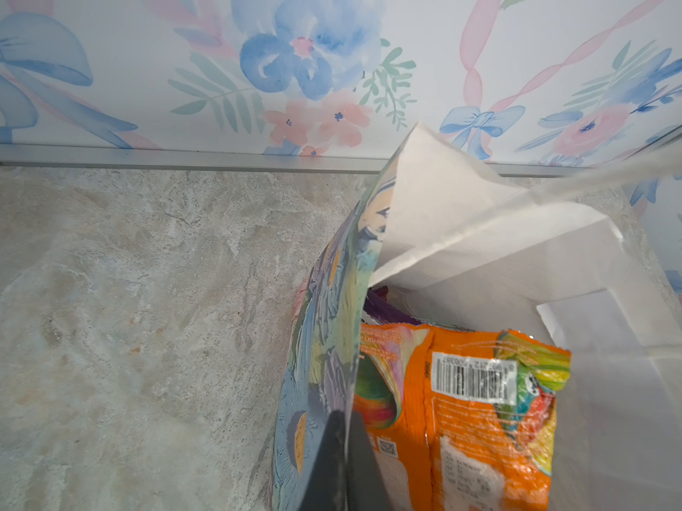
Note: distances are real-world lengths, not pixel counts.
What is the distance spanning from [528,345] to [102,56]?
0.40 metres

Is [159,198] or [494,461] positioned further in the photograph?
[159,198]

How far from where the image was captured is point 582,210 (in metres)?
0.13

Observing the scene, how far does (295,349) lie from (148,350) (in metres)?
0.20

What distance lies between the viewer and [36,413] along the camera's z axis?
0.25m

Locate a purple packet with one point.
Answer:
(384, 310)

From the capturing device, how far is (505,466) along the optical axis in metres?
0.12

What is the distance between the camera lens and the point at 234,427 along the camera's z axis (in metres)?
0.29

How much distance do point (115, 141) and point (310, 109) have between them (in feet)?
0.79

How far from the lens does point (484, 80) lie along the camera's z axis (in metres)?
0.39

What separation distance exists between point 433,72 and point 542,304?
30.6 cm

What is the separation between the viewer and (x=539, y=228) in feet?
0.50

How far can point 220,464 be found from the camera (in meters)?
0.28

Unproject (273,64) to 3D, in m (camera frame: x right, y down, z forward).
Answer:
(-0.072, -0.192, 0.314)

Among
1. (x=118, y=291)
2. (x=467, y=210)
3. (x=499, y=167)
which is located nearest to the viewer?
(x=467, y=210)

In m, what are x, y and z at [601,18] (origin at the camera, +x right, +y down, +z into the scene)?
(0.314, -0.266, 0.342)

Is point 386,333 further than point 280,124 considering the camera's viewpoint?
No

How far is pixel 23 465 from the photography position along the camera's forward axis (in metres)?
0.24
